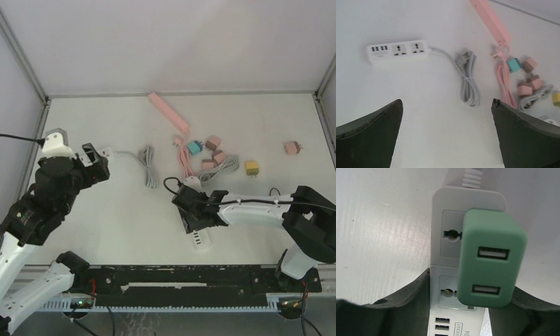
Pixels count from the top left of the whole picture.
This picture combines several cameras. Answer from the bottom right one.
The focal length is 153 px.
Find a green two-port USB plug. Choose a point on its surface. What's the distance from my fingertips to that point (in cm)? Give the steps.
Where the fingertips would meet: pixel (460, 270), depth ≈ 14.9 cm
Green two-port USB plug: pixel (491, 256), depth ≈ 7.1 cm
Ahead = object depth − fingertip depth = 7.1 − 14.9 = -7.8 cm
Right of the fingertips ≈ 1.5 cm
Down from the fingertips ≈ -1.5 cm
Straight-line distance = √(ahead² + right² + down²) = √((-7.8)² + 1.5² + (-1.5)²) = 8.1 cm
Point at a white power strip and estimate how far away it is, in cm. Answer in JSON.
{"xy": [450, 221], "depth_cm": 9.2}
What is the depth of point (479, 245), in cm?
6.8
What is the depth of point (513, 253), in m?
0.069
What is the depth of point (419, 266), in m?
0.150
